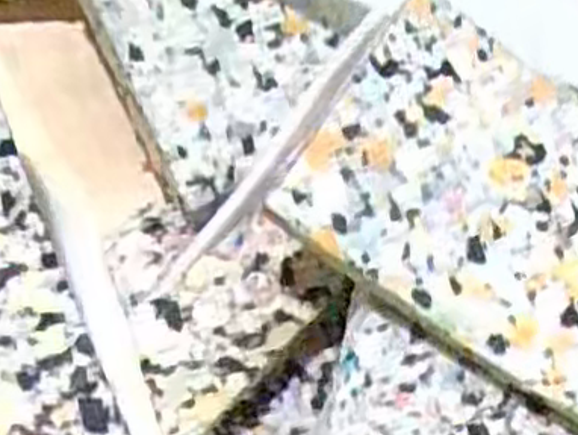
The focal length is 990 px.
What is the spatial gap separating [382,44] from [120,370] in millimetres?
299

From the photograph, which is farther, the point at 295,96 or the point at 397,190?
the point at 295,96

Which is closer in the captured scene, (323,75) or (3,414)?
(3,414)

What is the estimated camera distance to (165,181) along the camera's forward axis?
807 mm

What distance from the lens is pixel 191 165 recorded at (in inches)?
31.21

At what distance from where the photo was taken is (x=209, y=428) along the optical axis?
75.0 centimetres

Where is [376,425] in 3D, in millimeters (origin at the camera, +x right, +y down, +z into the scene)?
(62, 148, 692)

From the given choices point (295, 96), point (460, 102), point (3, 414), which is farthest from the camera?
point (295, 96)

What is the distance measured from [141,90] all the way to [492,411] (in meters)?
0.361

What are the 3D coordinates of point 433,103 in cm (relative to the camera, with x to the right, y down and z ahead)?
(10.5, -8.2, 71.8)

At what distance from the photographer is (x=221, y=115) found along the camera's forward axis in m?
0.790

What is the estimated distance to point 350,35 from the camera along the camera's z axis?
2.715 ft

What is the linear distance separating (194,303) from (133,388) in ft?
0.269

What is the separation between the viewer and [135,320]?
0.758 meters

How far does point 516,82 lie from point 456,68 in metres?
0.050

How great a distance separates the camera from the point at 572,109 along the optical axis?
75.0cm

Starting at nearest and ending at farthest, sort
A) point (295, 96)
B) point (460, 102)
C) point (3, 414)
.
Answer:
point (3, 414)
point (460, 102)
point (295, 96)

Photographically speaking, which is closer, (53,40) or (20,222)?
(20,222)

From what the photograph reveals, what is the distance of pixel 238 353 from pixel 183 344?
0.138 ft

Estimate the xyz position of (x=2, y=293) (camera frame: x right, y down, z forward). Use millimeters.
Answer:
(-183, 50, 658)

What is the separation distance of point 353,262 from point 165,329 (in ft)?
0.539

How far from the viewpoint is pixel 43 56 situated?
87.3 cm

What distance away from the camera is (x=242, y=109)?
797 millimetres
